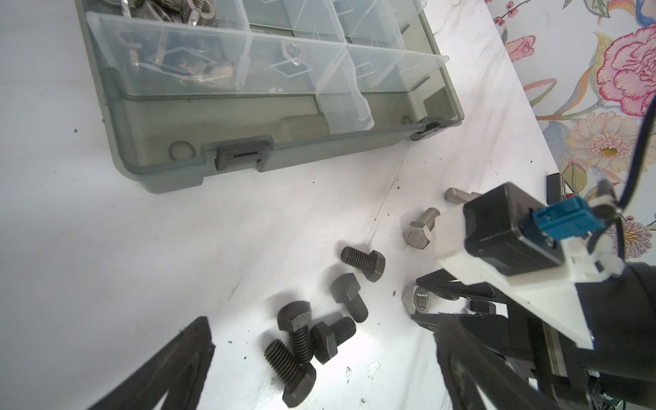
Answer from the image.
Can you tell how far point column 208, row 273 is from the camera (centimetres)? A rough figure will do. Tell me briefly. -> Point column 208, row 273 lies at roughly 15 cm from the camera.
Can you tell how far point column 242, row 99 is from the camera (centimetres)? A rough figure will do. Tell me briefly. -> Point column 242, row 99 lies at roughly 19 cm from the camera.
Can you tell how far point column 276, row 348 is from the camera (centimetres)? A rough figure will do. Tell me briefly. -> Point column 276, row 348 lies at roughly 15 cm from the camera.
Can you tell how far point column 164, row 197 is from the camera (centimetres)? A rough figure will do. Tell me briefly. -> Point column 164, row 197 lies at roughly 15 cm from the camera.
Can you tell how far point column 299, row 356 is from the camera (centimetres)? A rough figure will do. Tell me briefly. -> Point column 299, row 356 lies at roughly 15 cm from the camera.
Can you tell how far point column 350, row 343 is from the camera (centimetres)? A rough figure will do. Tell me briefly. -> Point column 350, row 343 lies at roughly 18 cm from the camera.
